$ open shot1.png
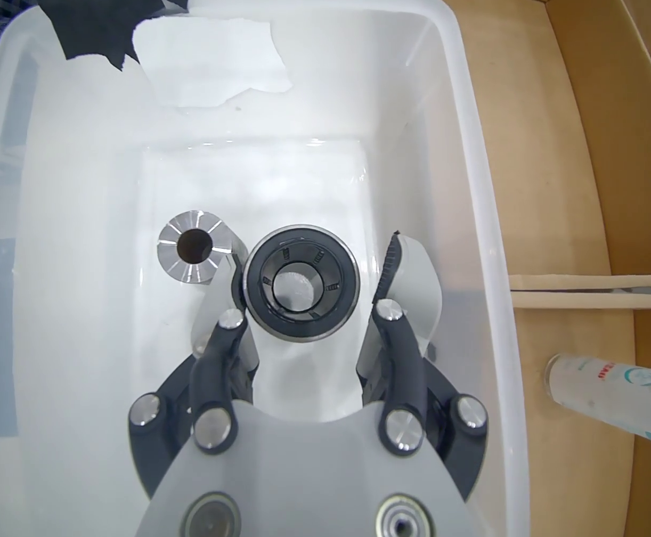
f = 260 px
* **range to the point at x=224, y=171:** 0.182 m.
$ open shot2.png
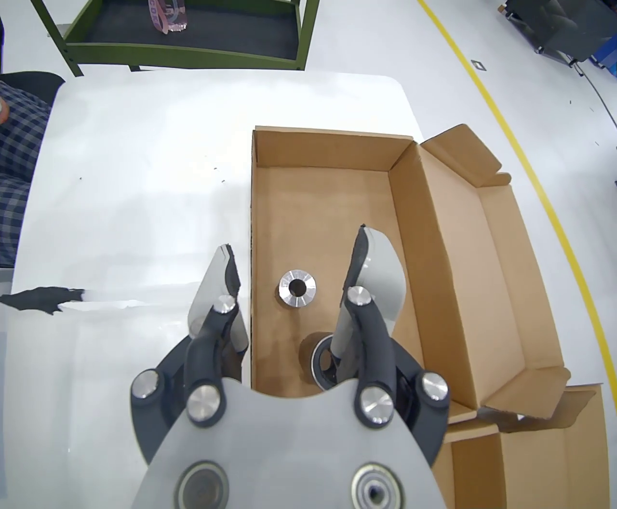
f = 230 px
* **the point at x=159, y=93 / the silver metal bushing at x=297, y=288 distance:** 0.372 m.
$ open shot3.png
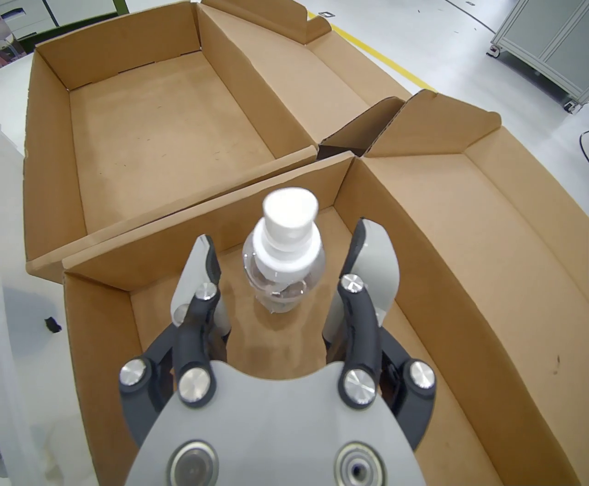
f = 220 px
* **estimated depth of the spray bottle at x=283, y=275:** 0.085 m.
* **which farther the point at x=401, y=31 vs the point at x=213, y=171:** The point at x=401, y=31.
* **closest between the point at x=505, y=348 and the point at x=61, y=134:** The point at x=505, y=348.
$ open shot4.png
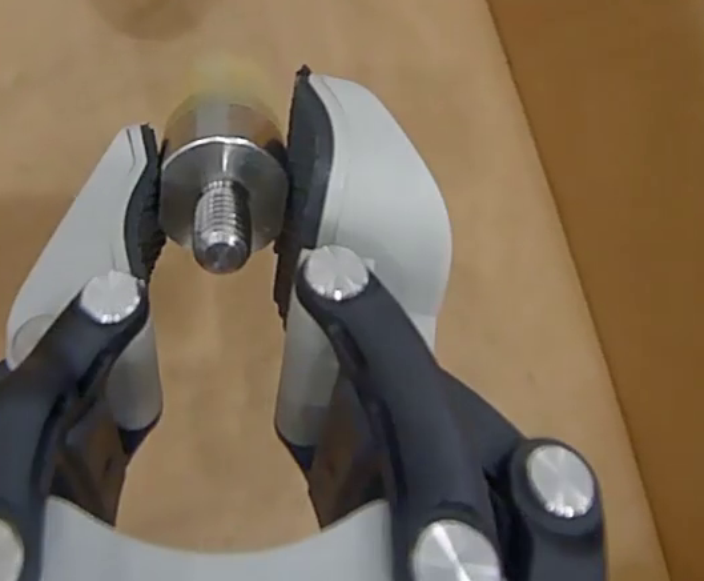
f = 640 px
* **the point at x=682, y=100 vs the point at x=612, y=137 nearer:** The point at x=682, y=100.
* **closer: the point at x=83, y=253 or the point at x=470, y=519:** The point at x=470, y=519.
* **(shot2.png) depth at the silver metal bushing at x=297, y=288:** 0.275 m.
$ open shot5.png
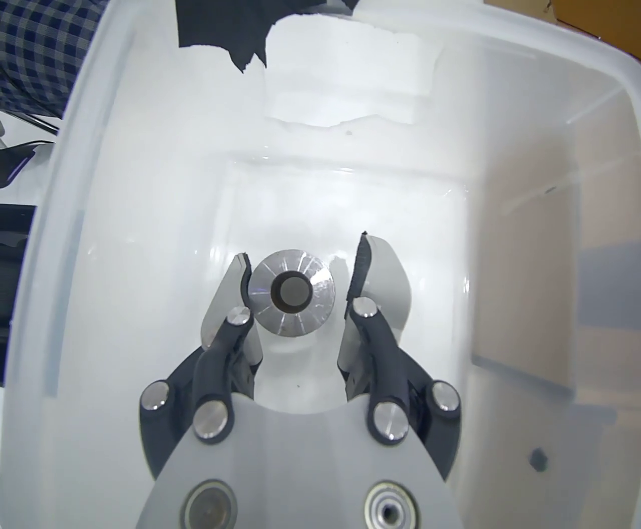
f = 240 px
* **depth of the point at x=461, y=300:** 0.154 m.
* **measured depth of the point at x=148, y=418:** 0.062 m.
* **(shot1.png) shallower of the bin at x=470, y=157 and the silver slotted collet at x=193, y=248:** The bin.
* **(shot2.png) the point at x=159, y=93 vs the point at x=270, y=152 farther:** The point at x=159, y=93.
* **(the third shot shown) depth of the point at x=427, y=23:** 1.876 m.
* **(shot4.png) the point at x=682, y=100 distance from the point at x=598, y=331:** 0.085 m.
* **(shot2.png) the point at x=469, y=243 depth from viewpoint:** 0.295 m.
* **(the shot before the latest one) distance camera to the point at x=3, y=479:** 0.066 m.
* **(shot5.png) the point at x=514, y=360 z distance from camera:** 0.116 m.
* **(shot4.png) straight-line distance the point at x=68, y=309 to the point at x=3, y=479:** 0.025 m.
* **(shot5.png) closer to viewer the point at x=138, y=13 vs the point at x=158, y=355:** The point at x=138, y=13.
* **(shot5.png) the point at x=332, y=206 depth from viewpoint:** 0.162 m.
